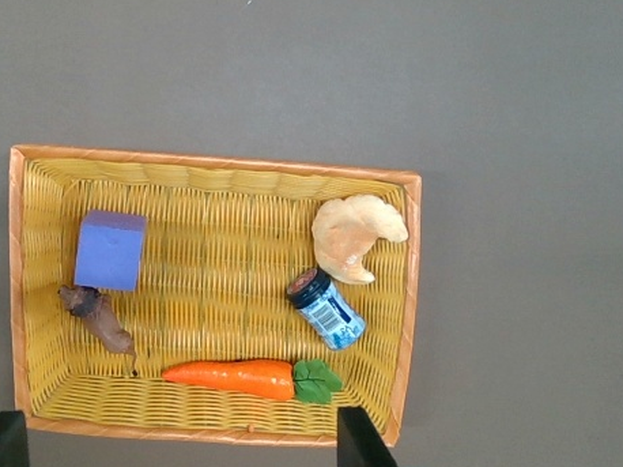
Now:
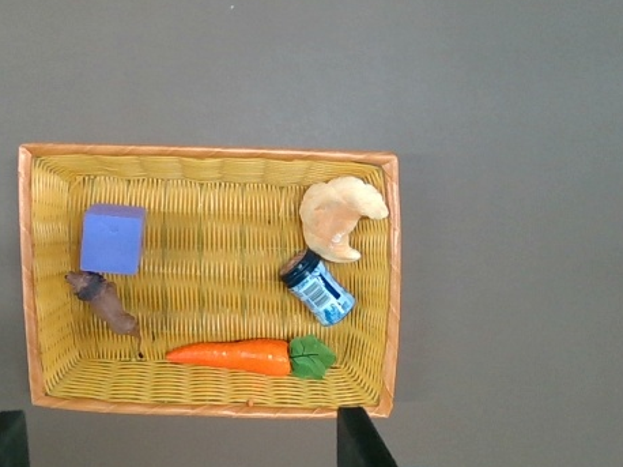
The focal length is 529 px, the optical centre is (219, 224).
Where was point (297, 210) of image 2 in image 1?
[308, 226]
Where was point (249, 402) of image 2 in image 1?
[250, 427]
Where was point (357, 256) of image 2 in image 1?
[370, 279]
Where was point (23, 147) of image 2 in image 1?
[16, 148]
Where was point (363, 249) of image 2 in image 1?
[377, 271]
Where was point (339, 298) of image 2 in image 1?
[349, 322]
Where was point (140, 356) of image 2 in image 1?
[134, 373]
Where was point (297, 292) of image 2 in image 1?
[305, 314]
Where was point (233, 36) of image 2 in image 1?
[248, 34]
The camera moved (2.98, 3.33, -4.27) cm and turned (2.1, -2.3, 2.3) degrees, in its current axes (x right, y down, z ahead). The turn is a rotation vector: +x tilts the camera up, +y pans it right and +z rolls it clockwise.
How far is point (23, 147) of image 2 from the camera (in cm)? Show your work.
In image 1: (16, 148)
Lens distortion: small
With the camera's turn undone = (16, 148) rotated by (-2.1, 2.3, -2.3) degrees = (38, 176)
Parallax in y = 176 - 147 = 29 px
Pixels from centre = 176 - 224 = -48 px
Depth = (focal length * move down - pixels from centre * move ahead) / parallax = (529 * 3.33 - (-48) * (-4.27)) / 29 = (1761.57 - 204.96) / 29 = 1556.61 / 29 = 53.7 cm
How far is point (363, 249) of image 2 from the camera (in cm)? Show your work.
In image 1: (377, 271)
Lens distortion: small
With the camera's turn undone = (377, 271) rotated by (-2.1, 2.3, -2.3) degrees = (403, 284)
Parallax in x = 403 - 363 = 40 px
Pixels from centre = 403 - 219 = 184 px
Depth = (focal length * move right - pixels from centre * move ahead) / parallax = (529 * 2.98 - 184 * (-4.27)) / 40 = (1576.42 - (-785.68)) / 40 = 2362.1 / 40 = 59.1 cm
